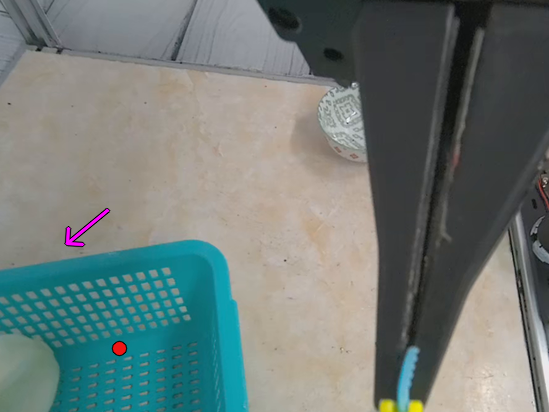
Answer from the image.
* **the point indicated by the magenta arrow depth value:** 501 mm
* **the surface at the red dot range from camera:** 425 mm
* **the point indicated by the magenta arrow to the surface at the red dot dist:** 138 mm
